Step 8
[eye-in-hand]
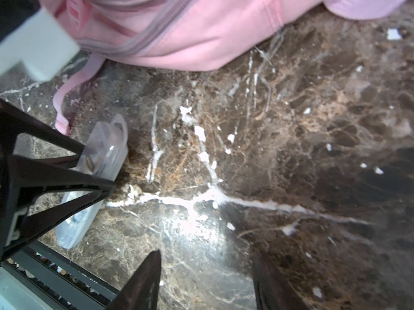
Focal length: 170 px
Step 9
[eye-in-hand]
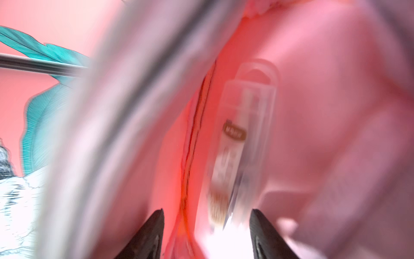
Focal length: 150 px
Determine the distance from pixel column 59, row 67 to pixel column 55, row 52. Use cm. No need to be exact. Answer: 7cm
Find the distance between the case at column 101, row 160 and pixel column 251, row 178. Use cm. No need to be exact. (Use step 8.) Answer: 13cm
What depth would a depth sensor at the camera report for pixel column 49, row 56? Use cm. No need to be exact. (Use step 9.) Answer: 54cm
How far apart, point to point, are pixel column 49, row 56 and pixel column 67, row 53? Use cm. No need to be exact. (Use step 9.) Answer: 7cm
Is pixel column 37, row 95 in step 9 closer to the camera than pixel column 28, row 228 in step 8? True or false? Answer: false
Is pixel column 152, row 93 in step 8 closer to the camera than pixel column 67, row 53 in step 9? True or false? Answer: true
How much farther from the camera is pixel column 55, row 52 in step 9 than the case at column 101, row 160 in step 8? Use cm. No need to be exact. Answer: 37cm
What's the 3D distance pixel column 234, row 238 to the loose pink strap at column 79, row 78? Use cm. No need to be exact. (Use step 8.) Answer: 23cm
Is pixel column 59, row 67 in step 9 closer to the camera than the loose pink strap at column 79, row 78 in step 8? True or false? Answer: false
